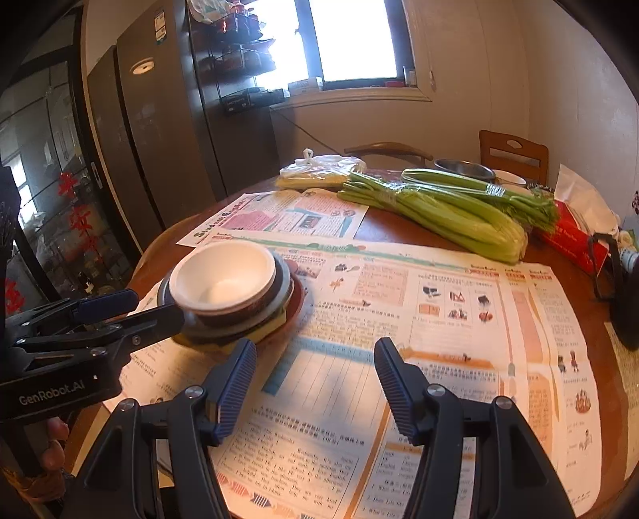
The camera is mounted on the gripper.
Question: Which sits further from the lens, the steel bowl at pixel <463, 168> or the brownish-red plate at pixel <298, 298>?
Answer: The steel bowl

Question: What's the z-distance of the newspaper at pixel <439, 319> from the camera?
Answer: ~24.6 cm

Question: How far away from the viewer does point <409, 141> sit?
Answer: ~113.2 cm

Question: What is the distance between the camera and the table at pixel <399, 224>?
Answer: ~42.0 cm

Question: Checking: how far is point <173, 212> from my camera right now?
Answer: ~106.3 cm

Question: Is point <489, 109> more distant from the camera than 40 cm? Return a boolean.
Answer: True

